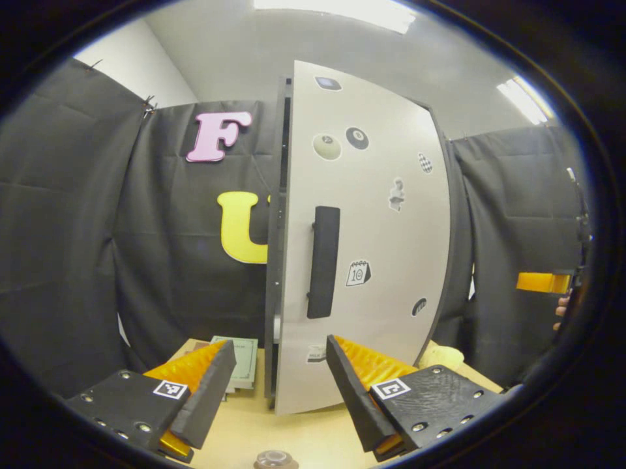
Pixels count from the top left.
Straight-line distance, point 257,372 to point 132,344 in m? Roughly is fine.
Just about 0.70 m.
How much more depth does point 188,290 have than point 257,372 in m? Roughly is fine.
Close to 0.14 m.
Can you tell how far point 229,208 is from the camera in m? Roughly is fine.
Its depth is about 0.79 m.
Camera-to-point 132,344 range in m? Roughly is fine.
Close to 0.60 m.
